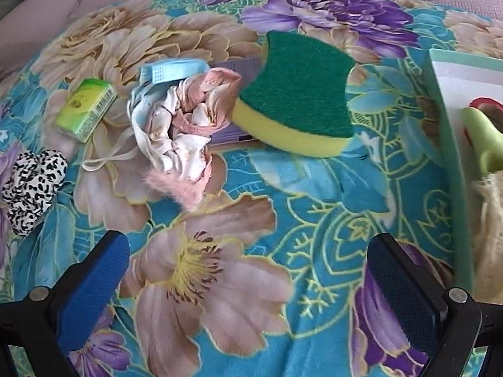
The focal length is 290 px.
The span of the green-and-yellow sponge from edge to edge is 7 cm.
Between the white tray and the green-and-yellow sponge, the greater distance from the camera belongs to the white tray.
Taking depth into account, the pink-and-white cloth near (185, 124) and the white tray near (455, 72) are 24 cm apart.
